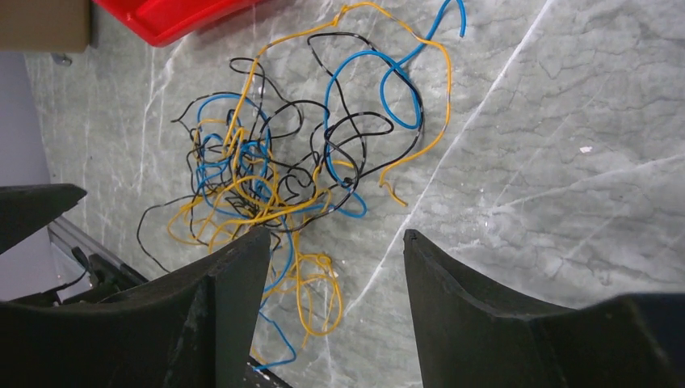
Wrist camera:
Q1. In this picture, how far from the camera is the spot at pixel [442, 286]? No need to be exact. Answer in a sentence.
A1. The spot at pixel [442, 286] lies at roughly 85 millimeters from the camera.

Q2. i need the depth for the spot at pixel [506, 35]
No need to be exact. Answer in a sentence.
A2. The range from the camera to the spot at pixel [506, 35] is 158 millimeters.

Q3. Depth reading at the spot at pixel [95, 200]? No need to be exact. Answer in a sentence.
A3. The spot at pixel [95, 200] lies at roughly 487 millimeters from the camera.

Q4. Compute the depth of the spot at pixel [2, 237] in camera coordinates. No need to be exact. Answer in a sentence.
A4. The spot at pixel [2, 237] lies at roughly 209 millimeters from the camera.

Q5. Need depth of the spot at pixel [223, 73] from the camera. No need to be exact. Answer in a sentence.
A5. The camera sees the spot at pixel [223, 73] at a depth of 273 millimeters.

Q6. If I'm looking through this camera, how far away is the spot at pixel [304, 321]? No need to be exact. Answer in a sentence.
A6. The spot at pixel [304, 321] has a depth from the camera of 281 millimeters.

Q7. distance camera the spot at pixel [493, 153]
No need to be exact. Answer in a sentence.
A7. From where the picture was taken, the spot at pixel [493, 153] is about 173 millimeters away.

